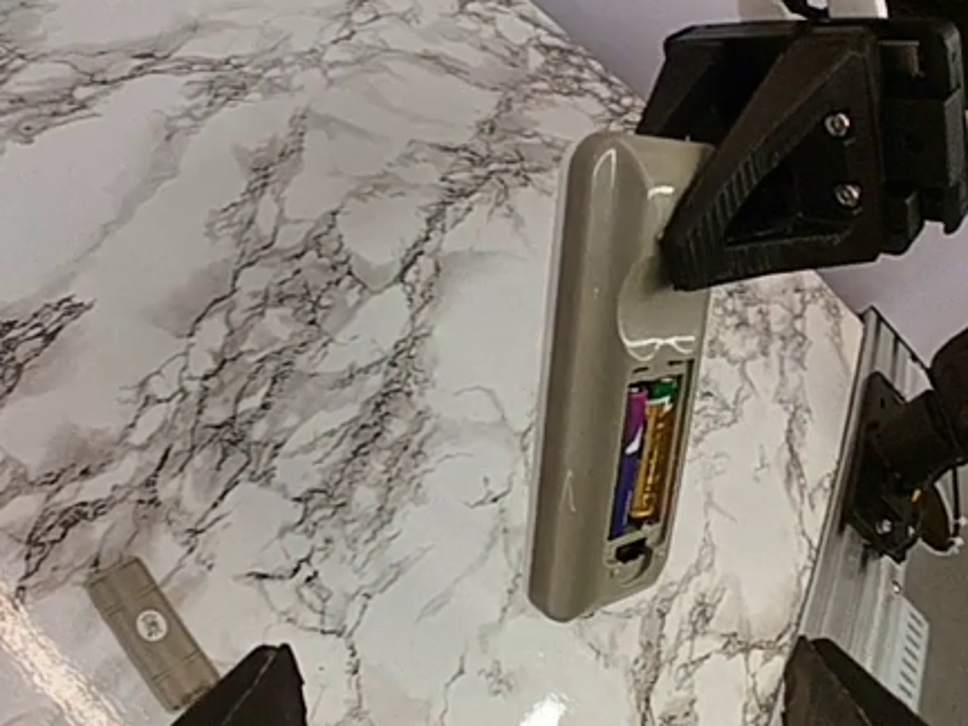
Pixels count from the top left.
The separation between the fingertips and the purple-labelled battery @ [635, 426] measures 4 inches.
